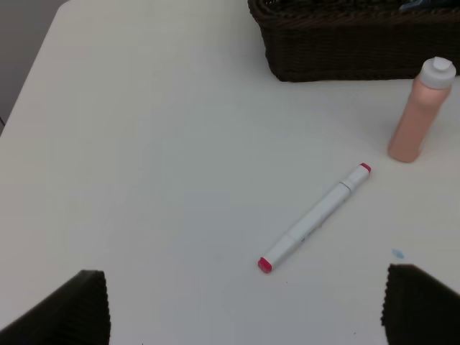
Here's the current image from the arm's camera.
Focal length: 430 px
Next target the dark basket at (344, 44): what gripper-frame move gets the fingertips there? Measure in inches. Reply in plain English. 4.4 inches to the right, 0.9 inches up and 14.3 inches forward in the gripper frame.
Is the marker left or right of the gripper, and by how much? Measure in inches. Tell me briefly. 2.7 inches to the right, roughly.
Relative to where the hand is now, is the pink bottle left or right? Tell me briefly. The pink bottle? right.
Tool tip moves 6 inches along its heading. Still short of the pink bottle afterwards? Yes
